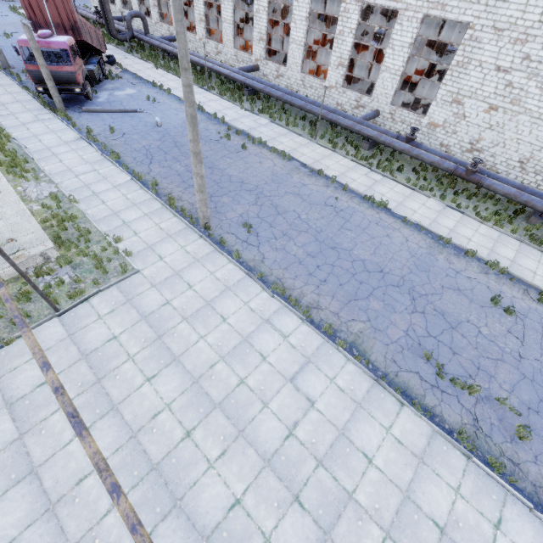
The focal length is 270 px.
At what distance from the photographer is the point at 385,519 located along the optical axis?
6.60m

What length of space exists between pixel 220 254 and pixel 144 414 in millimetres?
6408

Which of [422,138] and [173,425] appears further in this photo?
[422,138]

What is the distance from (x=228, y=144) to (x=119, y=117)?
27.9 ft

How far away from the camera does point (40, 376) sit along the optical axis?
7996mm

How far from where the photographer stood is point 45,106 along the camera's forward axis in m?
19.2

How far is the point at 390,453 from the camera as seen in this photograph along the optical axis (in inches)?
295

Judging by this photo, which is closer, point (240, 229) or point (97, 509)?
point (97, 509)

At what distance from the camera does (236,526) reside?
6289mm

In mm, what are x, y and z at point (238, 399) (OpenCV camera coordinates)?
(-970, 3792, 8062)

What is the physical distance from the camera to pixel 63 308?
9461 millimetres

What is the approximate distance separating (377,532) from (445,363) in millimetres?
5481

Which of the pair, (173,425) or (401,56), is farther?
(401,56)

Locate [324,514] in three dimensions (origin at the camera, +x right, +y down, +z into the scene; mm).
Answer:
(1281, 5872, 6559)

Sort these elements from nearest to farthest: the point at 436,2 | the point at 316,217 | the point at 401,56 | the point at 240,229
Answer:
the point at 240,229
the point at 316,217
the point at 436,2
the point at 401,56

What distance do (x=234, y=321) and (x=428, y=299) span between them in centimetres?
792

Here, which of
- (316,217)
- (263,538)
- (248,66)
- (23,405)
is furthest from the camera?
(248,66)

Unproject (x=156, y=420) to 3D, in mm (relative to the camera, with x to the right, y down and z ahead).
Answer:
(-3187, 4128, 7527)

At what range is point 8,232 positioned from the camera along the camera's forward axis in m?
9.21

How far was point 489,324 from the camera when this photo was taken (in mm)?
10602

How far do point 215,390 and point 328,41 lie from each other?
43.8 meters

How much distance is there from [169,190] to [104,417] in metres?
10.8

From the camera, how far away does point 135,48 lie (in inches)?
1196
